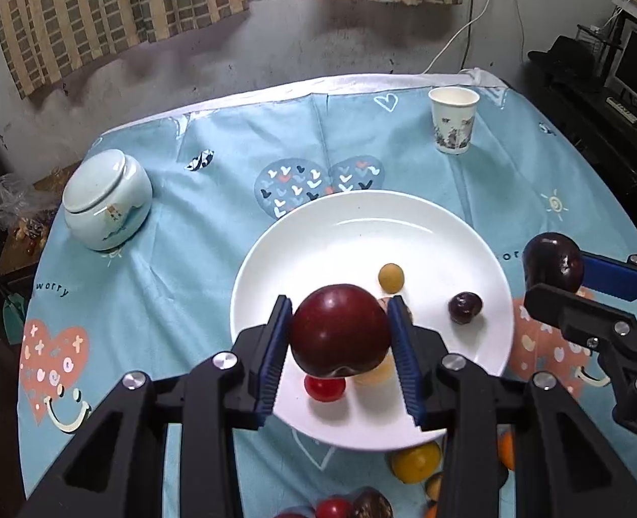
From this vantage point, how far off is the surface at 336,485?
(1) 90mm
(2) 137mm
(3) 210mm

(3) 210mm

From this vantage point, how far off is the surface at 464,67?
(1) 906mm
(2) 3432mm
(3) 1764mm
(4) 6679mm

(1) 906mm

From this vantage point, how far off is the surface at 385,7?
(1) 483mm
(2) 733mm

(2) 733mm

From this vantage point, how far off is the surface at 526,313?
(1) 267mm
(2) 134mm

(1) 267mm

